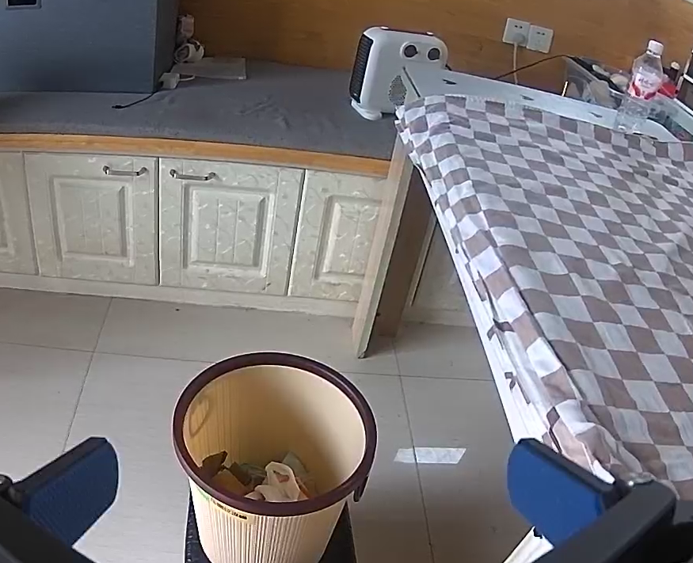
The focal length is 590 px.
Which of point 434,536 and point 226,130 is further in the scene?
point 226,130

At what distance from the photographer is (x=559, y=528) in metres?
0.113

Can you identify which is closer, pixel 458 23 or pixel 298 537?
pixel 298 537

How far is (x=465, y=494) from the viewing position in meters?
1.228

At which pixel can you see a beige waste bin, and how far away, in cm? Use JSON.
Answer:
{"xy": [272, 529], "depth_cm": 62.8}

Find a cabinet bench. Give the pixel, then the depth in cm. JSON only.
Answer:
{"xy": [124, 204], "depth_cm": 136.3}

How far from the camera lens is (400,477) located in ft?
4.074

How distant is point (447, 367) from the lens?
5.089 feet

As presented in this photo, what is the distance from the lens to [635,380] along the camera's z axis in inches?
19.20

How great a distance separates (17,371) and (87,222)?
41.2 cm

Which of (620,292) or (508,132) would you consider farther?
(508,132)

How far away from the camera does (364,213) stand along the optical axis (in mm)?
1440

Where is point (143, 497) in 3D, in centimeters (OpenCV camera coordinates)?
(-40.4, 43.3, 108.0)

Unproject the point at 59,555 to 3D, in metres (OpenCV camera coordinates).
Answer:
(-0.040, 0.039, 0.070)

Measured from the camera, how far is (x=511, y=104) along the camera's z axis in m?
1.016

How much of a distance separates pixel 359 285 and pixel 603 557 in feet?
4.927

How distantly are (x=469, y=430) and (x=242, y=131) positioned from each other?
2.902 feet

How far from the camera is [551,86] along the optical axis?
1837 millimetres

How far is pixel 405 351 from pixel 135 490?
0.795m
